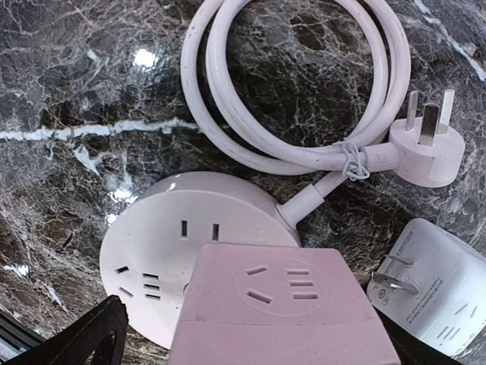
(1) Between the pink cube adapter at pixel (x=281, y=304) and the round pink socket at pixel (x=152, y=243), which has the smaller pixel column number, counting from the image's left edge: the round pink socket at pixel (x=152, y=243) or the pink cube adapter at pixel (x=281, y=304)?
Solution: the round pink socket
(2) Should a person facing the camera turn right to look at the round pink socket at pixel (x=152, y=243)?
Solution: yes
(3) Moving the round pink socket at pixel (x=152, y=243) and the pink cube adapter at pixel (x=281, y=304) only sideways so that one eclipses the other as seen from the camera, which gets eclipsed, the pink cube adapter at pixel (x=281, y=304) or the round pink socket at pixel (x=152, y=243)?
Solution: the round pink socket
